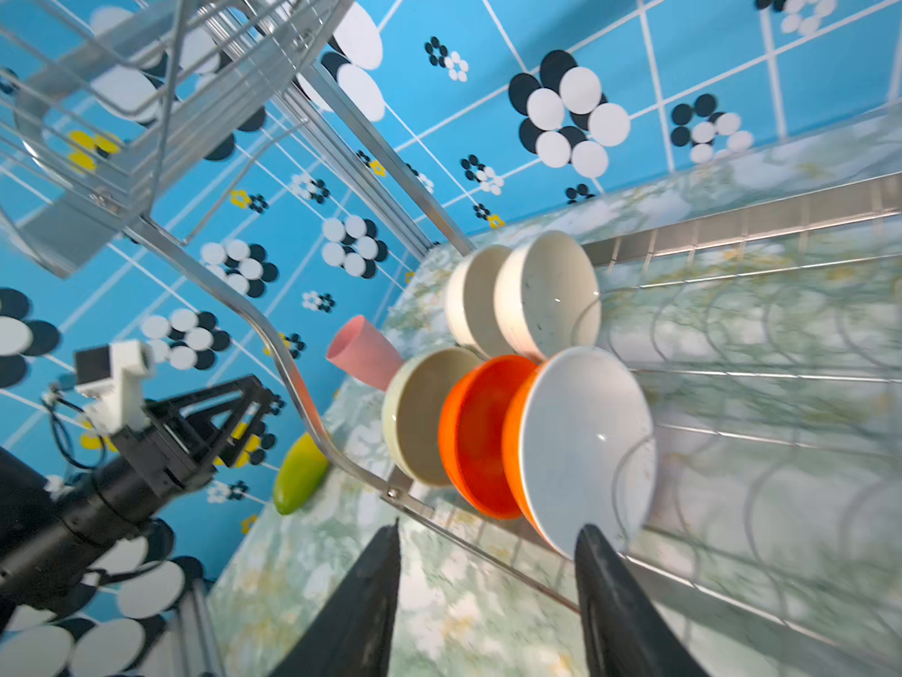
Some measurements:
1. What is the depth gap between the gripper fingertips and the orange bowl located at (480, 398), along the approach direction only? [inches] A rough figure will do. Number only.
6
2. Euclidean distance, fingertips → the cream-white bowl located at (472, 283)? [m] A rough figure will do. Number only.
0.27
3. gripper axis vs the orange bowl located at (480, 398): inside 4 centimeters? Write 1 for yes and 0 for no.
0
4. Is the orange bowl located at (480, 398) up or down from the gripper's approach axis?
down
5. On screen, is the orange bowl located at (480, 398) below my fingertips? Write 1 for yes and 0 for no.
0
